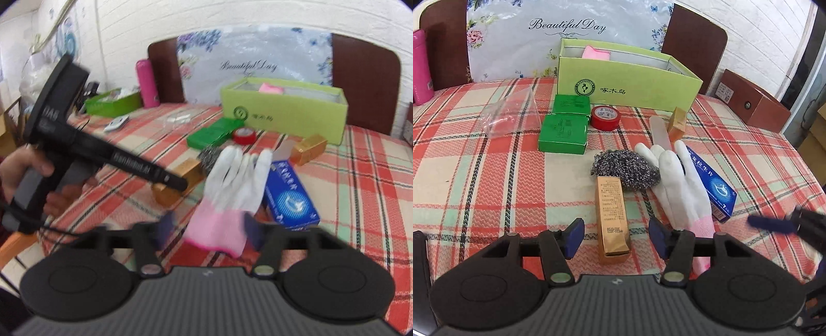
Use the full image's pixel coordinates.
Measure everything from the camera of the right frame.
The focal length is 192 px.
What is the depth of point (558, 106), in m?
0.273
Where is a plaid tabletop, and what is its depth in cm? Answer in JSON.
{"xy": [490, 181], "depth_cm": 18.8}
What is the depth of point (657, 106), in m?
0.362
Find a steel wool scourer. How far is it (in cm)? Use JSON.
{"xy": [625, 169], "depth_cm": 20.2}
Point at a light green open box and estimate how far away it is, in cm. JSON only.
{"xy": [627, 77], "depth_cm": 29.8}
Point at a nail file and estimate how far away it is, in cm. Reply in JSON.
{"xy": [659, 130], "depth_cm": 30.8}
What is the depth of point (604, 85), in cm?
30.4
